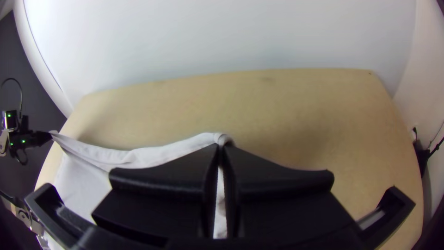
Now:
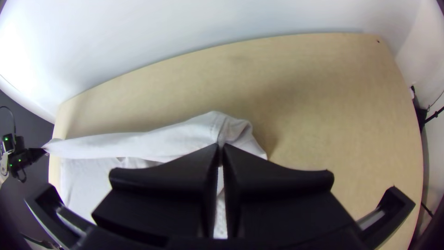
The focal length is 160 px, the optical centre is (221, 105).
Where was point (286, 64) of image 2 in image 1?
[298, 85]
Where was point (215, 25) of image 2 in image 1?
[250, 57]
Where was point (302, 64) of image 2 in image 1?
[309, 85]
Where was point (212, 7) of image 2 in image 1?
[251, 43]
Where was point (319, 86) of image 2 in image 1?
[320, 98]
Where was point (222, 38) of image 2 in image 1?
[254, 68]
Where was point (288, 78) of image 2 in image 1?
[299, 92]
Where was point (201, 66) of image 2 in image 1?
[238, 82]
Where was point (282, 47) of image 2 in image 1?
[296, 75]
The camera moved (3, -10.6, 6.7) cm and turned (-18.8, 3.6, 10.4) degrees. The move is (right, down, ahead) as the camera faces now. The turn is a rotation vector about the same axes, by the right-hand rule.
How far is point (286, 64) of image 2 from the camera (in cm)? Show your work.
In image 1: (298, 85)
Lens distortion: too large to triangulate
Estimated depth ≈ 21.2 cm
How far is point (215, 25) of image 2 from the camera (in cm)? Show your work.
In image 1: (250, 57)
Lens distortion: too large to triangulate
Estimated depth ≈ 26.5 cm
